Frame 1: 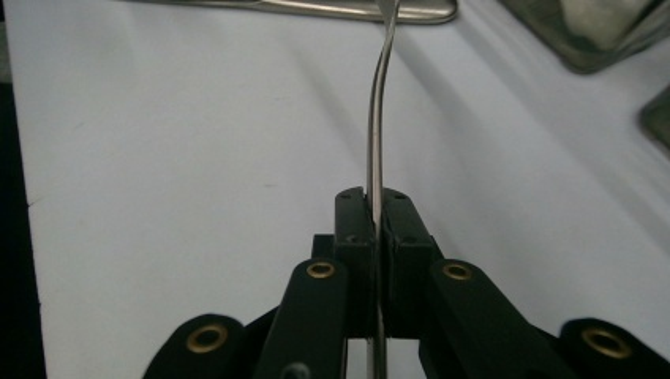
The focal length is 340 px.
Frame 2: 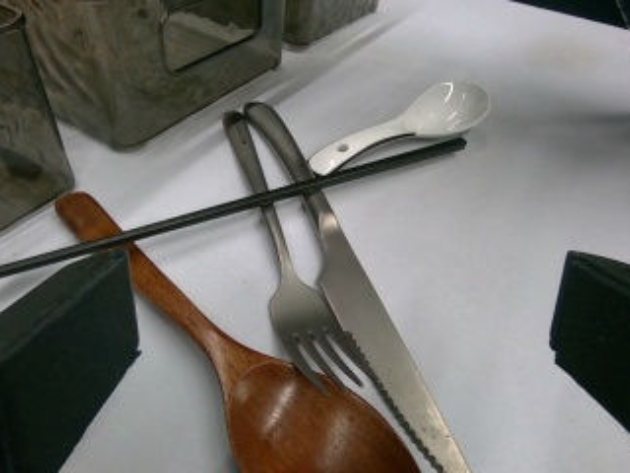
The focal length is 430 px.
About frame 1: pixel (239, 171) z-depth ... 0.16 m
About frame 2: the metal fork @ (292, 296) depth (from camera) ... 0.17 m
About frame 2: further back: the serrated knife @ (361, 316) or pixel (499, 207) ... pixel (499, 207)
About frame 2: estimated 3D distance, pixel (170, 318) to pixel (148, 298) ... 0.01 m
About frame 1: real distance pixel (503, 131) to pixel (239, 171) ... 0.12 m
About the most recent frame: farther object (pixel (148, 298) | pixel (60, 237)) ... pixel (60, 237)
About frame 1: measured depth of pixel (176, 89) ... 0.18 m
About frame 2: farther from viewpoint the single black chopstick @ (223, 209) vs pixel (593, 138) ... pixel (593, 138)
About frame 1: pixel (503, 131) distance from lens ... 0.15 m
